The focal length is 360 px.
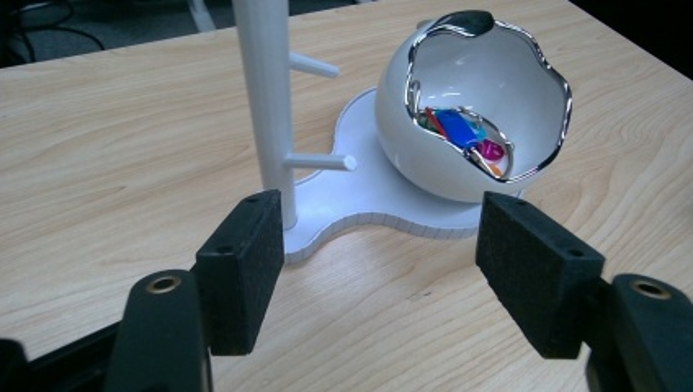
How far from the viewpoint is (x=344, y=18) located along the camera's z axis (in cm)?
43.1

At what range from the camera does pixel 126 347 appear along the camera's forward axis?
5.2cm

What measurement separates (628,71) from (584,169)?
20.7 cm

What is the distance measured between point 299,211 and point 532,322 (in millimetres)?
194

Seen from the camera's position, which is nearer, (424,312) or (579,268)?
(579,268)

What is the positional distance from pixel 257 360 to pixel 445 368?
0.116 metres

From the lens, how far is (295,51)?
1.265 ft

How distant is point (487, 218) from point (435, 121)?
0.199 meters

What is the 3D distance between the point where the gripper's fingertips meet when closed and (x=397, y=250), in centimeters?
15.5

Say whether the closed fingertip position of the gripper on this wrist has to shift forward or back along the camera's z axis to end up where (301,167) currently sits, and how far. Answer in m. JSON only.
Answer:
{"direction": "forward", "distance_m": 0.069}

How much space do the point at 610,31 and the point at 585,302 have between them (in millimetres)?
579

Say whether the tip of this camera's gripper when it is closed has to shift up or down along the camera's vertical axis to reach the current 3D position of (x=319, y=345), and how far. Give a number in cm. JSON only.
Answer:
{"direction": "down", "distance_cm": 8.5}

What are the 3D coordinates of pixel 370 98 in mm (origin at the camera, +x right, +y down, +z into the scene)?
(22, -93, 336)

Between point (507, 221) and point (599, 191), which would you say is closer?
point (507, 221)

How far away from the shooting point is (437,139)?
0.207m

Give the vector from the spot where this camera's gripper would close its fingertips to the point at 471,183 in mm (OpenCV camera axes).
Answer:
(68, -15, 107)

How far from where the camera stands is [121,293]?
22.3 centimetres

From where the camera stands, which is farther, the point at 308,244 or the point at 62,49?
the point at 62,49

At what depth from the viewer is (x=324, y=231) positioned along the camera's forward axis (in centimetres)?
25.1

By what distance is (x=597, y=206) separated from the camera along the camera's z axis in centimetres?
30.7

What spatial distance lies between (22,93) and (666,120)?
0.640m

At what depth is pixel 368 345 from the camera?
0.732 ft

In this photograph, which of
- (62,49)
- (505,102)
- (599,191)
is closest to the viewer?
(505,102)

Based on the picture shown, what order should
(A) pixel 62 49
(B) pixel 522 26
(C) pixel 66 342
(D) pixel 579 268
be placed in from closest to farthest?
(D) pixel 579 268 < (C) pixel 66 342 < (B) pixel 522 26 < (A) pixel 62 49

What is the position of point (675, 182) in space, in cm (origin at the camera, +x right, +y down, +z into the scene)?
(31.3, -1.4, 33.5)

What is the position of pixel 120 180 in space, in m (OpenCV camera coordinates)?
(-0.173, -0.012, 0.270)

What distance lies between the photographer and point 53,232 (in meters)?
0.240
